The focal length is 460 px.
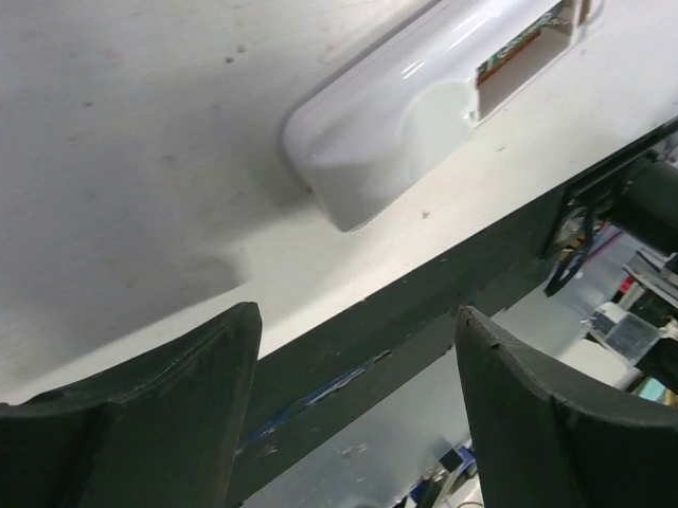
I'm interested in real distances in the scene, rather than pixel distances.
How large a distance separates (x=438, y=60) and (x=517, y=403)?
9.3cm

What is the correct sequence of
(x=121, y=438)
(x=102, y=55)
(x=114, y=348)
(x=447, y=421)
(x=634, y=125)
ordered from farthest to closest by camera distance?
(x=447, y=421)
(x=634, y=125)
(x=114, y=348)
(x=102, y=55)
(x=121, y=438)

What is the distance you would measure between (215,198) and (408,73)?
0.211 ft

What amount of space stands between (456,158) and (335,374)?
0.444 feet

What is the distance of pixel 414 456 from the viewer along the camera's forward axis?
0.55 meters

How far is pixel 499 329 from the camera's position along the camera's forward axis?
4.56 inches

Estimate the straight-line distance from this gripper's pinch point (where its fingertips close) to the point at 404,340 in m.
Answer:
0.14

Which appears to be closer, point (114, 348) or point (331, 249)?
point (114, 348)

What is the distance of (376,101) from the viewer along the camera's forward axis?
4.92 inches

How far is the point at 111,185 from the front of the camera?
0.11 metres

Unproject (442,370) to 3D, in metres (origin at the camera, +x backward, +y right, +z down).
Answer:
(-0.386, 0.089, 0.100)

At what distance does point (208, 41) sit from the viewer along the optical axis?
10.6 centimetres

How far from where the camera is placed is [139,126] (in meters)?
0.11

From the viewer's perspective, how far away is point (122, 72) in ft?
0.33

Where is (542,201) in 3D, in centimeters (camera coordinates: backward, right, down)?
(-29.2, 13.4, -3.4)

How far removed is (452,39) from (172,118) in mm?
77

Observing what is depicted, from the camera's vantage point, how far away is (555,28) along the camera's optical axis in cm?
14.9

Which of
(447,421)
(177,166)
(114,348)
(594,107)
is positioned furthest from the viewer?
(447,421)

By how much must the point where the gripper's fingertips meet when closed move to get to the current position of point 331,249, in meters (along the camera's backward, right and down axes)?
(-0.033, -0.009, -0.021)

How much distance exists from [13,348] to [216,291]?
0.185 ft

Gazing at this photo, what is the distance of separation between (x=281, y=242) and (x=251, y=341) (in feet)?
0.13

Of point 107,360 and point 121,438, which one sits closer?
point 121,438

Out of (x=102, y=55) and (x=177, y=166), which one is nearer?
(x=102, y=55)

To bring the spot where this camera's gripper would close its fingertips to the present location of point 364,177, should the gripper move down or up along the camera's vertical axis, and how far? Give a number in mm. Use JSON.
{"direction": "up", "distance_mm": 41}

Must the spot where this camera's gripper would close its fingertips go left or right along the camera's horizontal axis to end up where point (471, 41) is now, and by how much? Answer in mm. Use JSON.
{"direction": "right", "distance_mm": 32}

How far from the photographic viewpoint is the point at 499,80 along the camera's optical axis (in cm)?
14.9

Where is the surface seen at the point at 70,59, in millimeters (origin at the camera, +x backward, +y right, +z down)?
(-93, -52, -38)
